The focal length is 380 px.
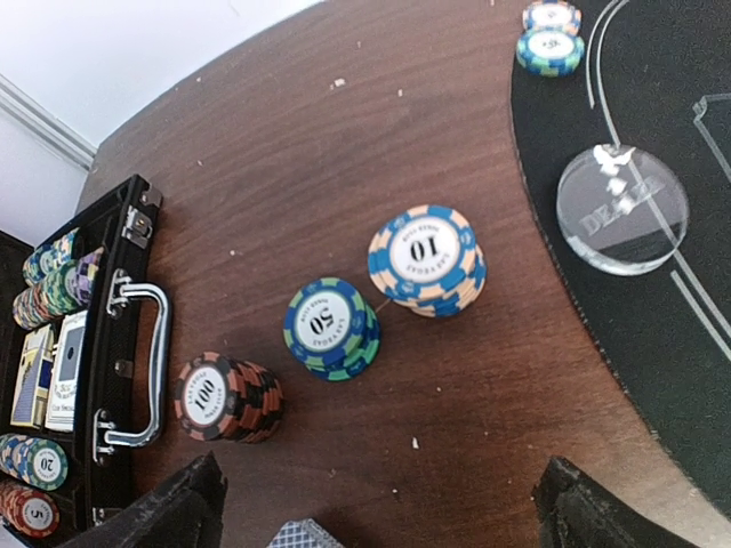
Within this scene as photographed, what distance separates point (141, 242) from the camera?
24.5 centimetres

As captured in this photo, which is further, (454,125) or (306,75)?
(306,75)

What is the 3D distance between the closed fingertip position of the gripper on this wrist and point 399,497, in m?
0.056

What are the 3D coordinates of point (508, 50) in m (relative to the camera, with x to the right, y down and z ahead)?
(0.085, -0.150, 0.206)

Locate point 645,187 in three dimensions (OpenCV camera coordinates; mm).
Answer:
(119, -43, 137)

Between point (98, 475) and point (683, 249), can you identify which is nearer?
point (683, 249)

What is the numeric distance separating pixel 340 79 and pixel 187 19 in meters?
0.243

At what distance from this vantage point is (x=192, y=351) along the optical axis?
205 mm

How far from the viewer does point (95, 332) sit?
0.654 ft

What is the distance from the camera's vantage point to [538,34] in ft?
0.610

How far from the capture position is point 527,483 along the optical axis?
12.3 centimetres

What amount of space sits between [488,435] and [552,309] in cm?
5.6

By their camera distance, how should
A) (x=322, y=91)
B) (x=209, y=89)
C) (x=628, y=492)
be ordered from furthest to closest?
1. (x=209, y=89)
2. (x=322, y=91)
3. (x=628, y=492)

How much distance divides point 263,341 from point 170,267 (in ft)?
0.352

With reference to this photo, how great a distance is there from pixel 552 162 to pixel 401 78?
120 mm

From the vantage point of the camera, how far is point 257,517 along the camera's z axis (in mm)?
154

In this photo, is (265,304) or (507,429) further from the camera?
(265,304)

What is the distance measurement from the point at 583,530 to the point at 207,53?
0.505 meters

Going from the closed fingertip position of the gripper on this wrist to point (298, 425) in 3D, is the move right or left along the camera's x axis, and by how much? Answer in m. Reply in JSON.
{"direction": "left", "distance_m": 0.037}

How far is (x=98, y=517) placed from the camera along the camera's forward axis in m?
0.154

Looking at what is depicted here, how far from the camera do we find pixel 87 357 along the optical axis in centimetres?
19.2

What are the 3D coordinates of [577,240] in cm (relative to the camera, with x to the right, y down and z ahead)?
(8.2, -1.8, 14.1)

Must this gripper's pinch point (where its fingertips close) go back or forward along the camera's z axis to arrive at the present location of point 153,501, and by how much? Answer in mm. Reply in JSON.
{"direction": "back", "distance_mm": 28}

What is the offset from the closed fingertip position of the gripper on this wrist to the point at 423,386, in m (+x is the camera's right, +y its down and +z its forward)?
(0.018, -0.012, 0.060)

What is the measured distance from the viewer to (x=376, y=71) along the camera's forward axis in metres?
0.240

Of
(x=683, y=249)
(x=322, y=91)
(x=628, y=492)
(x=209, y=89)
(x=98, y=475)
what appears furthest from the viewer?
(x=209, y=89)

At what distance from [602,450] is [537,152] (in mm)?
137
